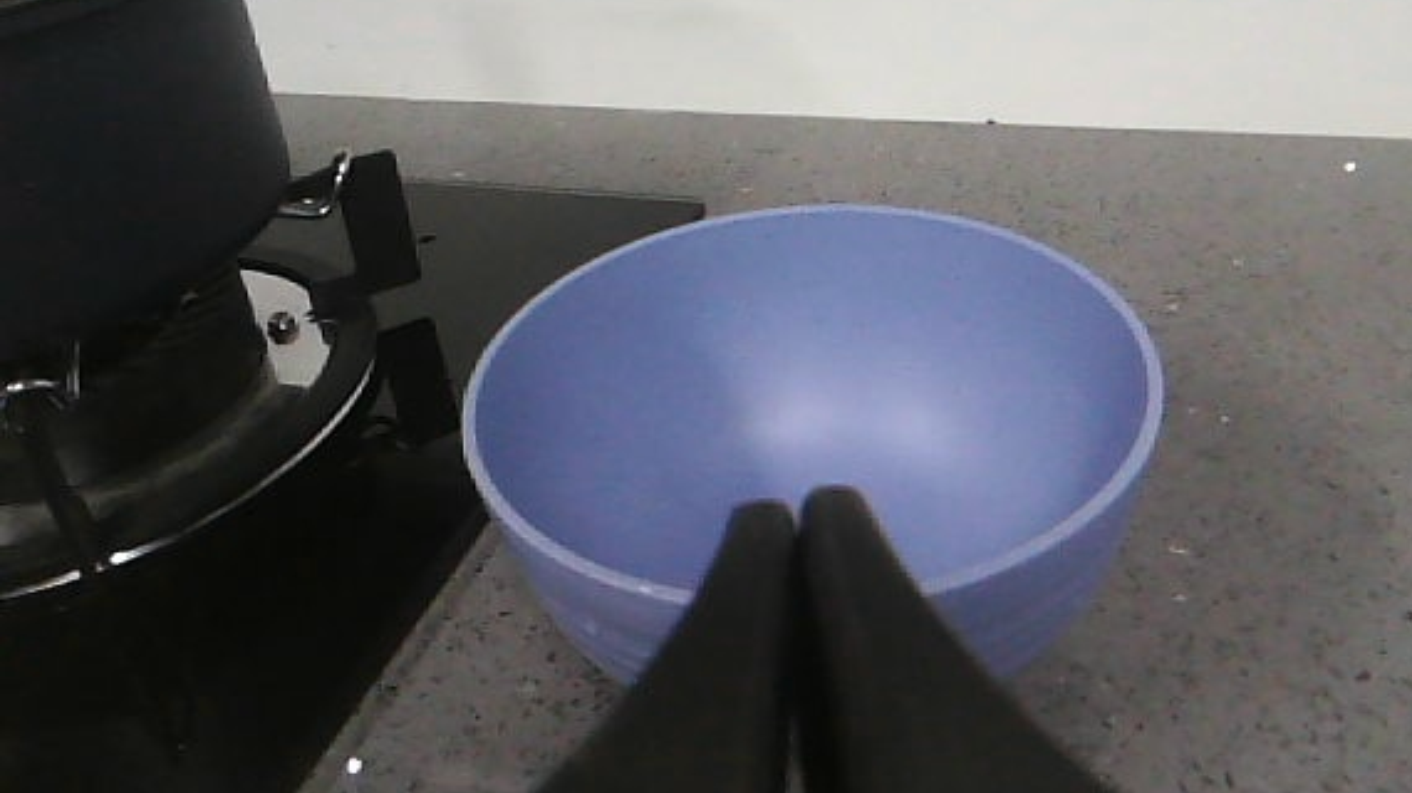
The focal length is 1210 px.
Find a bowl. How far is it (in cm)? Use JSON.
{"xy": [927, 360], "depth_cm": 33.0}
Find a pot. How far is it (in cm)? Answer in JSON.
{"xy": [144, 167], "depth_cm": 30.1}
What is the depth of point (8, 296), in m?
0.285
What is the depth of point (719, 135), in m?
0.560
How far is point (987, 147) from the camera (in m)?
0.528
